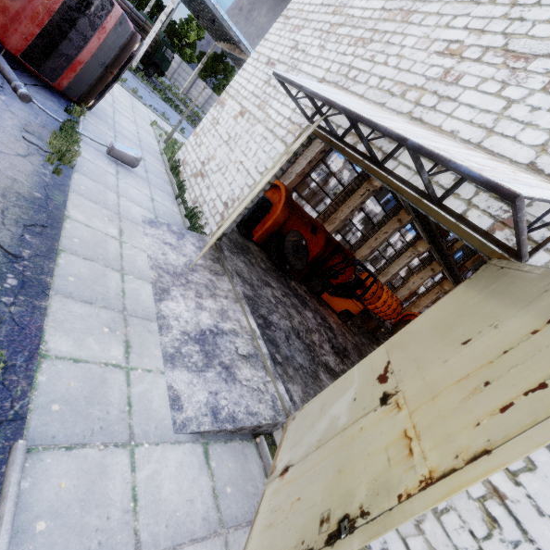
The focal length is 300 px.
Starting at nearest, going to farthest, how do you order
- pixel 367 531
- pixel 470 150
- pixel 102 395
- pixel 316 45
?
1. pixel 367 531
2. pixel 102 395
3. pixel 470 150
4. pixel 316 45

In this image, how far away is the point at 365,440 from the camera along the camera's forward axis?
9.07 feet

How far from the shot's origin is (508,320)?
2.59 metres

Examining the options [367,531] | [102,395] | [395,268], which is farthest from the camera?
[395,268]

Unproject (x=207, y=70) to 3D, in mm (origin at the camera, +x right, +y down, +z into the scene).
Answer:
(-11153, -33755, 49991)

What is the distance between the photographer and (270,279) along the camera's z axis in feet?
32.3

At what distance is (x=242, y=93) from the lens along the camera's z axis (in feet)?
36.1

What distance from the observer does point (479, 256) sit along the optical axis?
28739mm

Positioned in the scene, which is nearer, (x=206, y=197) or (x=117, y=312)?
(x=117, y=312)

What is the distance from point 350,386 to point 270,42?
483 inches

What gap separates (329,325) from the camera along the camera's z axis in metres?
10.9

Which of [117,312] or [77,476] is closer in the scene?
[77,476]

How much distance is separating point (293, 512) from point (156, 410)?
6.70 feet

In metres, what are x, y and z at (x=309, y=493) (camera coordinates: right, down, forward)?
(0.33, 2.07, 2.75)

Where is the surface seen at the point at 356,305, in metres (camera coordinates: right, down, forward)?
(3.46, 1.29, 12.53)

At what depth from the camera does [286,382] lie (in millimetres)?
5770

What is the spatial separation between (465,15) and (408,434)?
295 inches

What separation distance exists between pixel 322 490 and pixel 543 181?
4.26 meters

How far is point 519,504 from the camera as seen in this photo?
2.94 m

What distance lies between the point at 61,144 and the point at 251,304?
18.5 feet

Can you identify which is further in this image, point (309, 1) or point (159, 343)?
point (309, 1)

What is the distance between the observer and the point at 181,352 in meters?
4.75

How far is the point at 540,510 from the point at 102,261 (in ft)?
21.3
